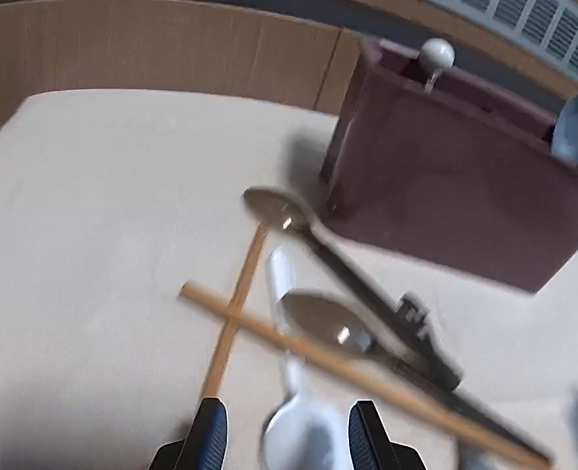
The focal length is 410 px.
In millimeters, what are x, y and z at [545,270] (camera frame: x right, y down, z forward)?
(179, 18, 242)

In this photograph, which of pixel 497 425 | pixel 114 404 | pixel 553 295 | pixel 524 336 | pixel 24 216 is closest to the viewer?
pixel 114 404

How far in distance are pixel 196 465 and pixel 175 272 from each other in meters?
0.122

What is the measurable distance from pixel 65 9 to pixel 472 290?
0.386 meters

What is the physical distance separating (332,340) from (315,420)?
4.0 cm

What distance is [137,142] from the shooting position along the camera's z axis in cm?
26.9

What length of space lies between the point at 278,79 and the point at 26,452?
1.099 ft

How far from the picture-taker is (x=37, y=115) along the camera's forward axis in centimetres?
27.5

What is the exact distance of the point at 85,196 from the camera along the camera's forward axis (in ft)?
0.709

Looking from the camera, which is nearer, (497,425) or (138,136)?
(497,425)

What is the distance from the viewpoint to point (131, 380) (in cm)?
14.4

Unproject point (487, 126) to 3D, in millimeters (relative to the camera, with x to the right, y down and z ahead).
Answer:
(98, -58, 183)

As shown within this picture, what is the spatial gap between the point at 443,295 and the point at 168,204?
6.70 inches

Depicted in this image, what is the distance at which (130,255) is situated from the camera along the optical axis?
19.2 centimetres

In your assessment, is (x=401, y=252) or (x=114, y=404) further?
(x=401, y=252)

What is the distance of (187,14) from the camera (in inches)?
11.79

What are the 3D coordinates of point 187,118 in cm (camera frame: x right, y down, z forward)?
(-7.9, -9.5, 30.8)

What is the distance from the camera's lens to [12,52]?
0.282 m

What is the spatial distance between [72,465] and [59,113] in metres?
0.270

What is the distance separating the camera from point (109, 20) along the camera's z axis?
288 mm

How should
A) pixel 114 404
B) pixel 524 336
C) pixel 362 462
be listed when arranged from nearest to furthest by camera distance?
pixel 362 462
pixel 114 404
pixel 524 336

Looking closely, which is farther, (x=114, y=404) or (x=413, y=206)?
(x=413, y=206)

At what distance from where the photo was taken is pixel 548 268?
0.792ft
